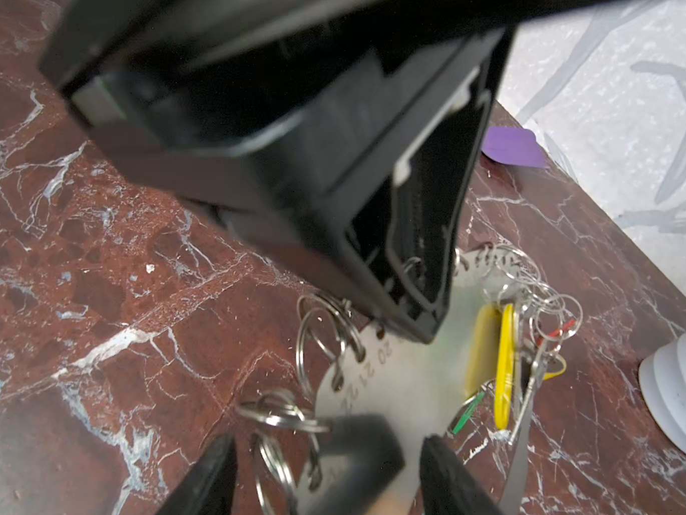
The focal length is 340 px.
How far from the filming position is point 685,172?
455 millimetres

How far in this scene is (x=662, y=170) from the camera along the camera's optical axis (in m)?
0.469

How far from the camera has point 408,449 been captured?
106mm

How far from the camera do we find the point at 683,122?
0.442m

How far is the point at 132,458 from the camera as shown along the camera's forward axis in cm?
17.6

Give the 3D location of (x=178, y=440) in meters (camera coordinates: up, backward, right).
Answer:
(-0.097, -0.188, -0.094)

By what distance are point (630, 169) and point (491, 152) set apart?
0.209 m

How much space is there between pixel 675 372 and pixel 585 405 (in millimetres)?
85

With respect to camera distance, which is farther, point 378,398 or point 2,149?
point 2,149

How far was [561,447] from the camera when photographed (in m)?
0.285

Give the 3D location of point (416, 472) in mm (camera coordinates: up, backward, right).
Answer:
(-63, -108, 23)

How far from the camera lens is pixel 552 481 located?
0.267 meters

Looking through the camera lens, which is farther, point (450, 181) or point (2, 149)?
point (2, 149)

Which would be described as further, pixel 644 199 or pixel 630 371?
pixel 644 199

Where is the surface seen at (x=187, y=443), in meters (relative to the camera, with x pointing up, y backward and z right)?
(-0.099, -0.189, -0.089)

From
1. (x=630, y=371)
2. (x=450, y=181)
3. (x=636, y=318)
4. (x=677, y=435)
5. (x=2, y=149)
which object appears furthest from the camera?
(x=636, y=318)

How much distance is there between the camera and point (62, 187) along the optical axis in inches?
9.03

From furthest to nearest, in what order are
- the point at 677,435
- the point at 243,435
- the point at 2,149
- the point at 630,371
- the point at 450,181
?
the point at 630,371
the point at 677,435
the point at 2,149
the point at 243,435
the point at 450,181

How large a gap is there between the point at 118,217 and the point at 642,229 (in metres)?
0.642

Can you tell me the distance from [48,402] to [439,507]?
8.03 inches

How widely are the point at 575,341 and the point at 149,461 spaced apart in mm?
377

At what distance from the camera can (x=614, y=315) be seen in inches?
15.57

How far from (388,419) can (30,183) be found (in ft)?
0.912
